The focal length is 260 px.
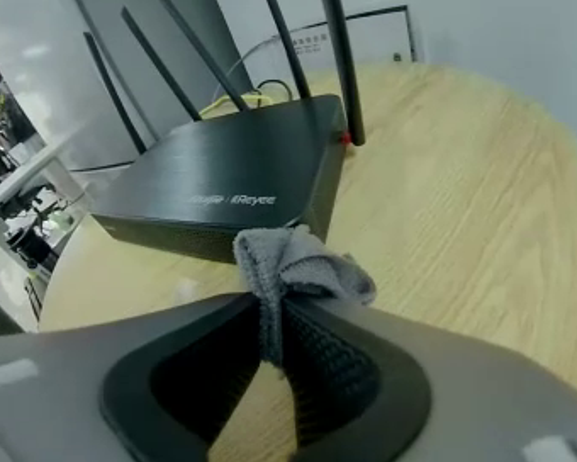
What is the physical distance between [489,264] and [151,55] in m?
0.38

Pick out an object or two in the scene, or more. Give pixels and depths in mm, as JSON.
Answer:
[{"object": "small grey cloth", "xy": [294, 267], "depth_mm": 109}, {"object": "router", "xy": [221, 185], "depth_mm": 170}]

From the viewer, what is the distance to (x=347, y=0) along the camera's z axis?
1.032 feet

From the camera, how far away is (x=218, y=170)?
0.609 feet

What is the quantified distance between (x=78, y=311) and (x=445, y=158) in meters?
0.33

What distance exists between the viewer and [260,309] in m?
0.11

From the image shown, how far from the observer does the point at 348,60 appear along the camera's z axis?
14.7 cm

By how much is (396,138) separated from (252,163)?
132 millimetres

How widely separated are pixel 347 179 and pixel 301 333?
0.437ft

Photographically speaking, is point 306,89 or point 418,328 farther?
point 306,89

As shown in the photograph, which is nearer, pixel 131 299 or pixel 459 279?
pixel 459 279

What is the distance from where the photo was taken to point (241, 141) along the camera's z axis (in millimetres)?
206

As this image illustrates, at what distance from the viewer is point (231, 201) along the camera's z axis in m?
0.16

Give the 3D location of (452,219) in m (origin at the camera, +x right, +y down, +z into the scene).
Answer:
(0.099, -0.003, 0.142)

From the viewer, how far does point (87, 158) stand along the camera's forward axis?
54.8 centimetres

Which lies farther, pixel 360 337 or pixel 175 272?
pixel 175 272

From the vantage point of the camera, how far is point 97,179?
601 millimetres

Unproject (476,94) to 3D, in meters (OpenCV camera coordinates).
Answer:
(0.202, -0.133, 0.211)
